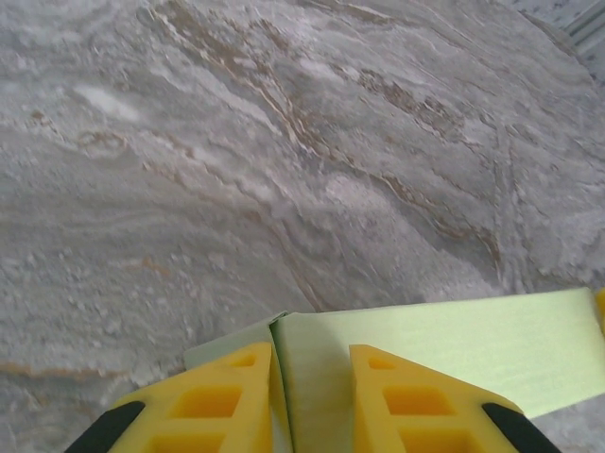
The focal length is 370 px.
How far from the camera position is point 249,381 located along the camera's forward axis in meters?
0.070

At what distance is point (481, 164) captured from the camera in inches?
13.56

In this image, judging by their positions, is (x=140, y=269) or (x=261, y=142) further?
(x=261, y=142)

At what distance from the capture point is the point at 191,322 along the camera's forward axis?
0.180 meters

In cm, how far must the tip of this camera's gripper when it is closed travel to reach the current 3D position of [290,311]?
11.3

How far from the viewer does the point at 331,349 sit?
9.3 cm

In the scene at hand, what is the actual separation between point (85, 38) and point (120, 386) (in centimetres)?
18.7

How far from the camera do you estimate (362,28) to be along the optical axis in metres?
0.335

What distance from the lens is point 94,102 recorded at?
0.196 metres

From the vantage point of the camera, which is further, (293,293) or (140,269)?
(293,293)

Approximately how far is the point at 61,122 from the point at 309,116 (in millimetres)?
151

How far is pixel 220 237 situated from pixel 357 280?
8.9 cm

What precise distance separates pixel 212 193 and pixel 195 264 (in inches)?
1.67

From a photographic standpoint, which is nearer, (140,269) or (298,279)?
(140,269)

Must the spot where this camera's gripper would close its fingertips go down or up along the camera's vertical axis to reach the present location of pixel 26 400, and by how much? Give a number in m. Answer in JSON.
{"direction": "down", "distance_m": 0.032}

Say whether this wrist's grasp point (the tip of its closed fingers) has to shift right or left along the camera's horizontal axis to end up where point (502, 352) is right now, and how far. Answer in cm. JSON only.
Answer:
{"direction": "right", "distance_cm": 6.4}

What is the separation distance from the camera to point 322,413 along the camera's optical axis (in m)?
0.087

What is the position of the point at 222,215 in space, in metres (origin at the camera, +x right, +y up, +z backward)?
(-0.047, 0.006, -0.207)

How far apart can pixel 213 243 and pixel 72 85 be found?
0.366 feet

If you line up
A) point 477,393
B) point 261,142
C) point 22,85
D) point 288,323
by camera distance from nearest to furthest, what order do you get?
point 477,393
point 288,323
point 22,85
point 261,142

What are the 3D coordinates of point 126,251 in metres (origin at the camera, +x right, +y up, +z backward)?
(-0.087, -0.012, -0.177)

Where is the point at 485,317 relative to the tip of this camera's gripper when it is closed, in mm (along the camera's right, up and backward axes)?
(59, 4, -32)

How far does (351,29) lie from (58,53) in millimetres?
231

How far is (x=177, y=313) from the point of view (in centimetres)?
17.8

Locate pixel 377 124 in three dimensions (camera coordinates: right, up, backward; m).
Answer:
(0.056, 0.082, -0.296)

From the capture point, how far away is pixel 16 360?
145mm

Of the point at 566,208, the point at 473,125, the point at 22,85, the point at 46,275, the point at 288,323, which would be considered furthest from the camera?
the point at 566,208
